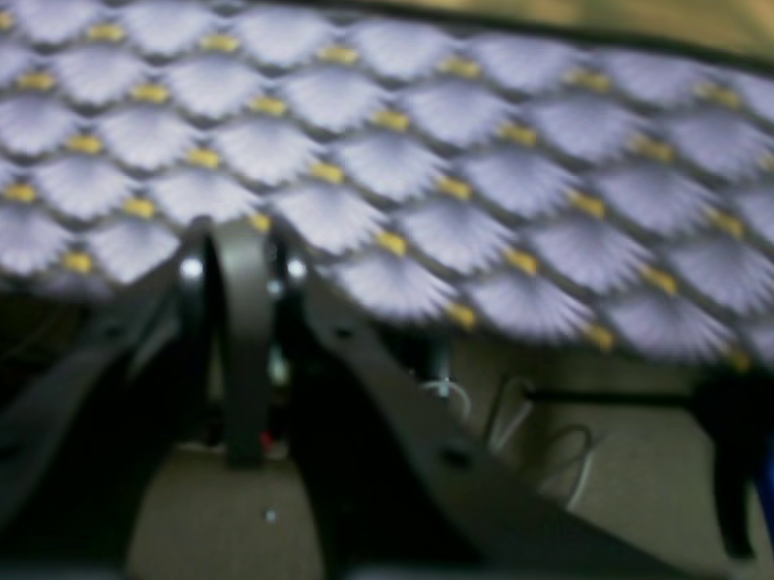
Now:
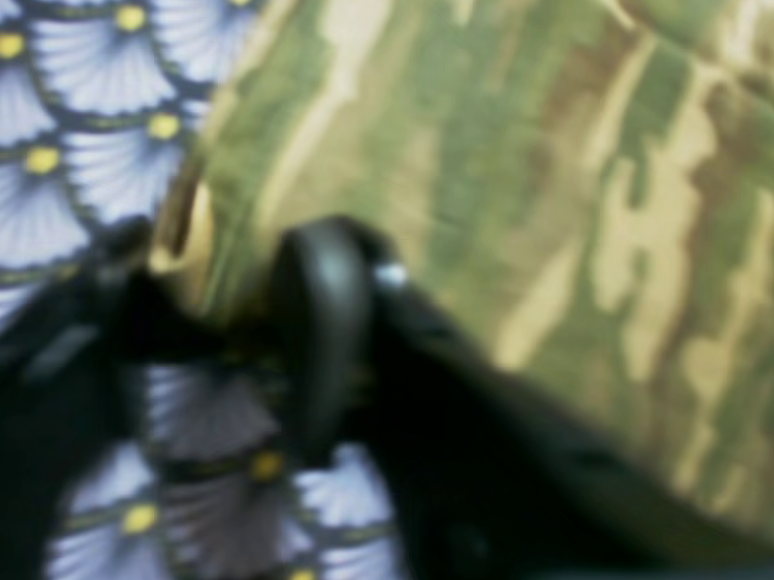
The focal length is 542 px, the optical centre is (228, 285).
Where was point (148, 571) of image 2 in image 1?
[61, 107]
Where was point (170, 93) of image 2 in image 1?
out of view
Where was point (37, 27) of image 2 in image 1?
out of view
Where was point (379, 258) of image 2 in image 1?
on the gripper
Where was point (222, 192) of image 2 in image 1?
out of view
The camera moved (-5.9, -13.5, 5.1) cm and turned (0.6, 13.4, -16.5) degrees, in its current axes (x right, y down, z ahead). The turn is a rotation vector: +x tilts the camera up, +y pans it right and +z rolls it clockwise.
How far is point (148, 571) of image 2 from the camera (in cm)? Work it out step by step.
Same point in image 1: (61, 107)
Lens distortion: small
With the camera's turn undone = (61, 107) rotated by (-0.6, -13.4, 16.5) degrees = (-23, 34)
Shift in y = 34 − 571 = -537 px
Pixels from centre = 34 − 285 = -251 px
Depth = (focal length × move down − pixels from centre × move ahead) / shift = (542 × (-13.5) − (-251) × 5.1) / (-537) = (-7317 − (-1280.1)) / (-537) = -6036.9 / (-537) = 11.2 cm
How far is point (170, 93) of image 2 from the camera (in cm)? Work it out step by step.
Same point in image 1: out of view, so can't triangulate
Depth ≈ 12.6 cm
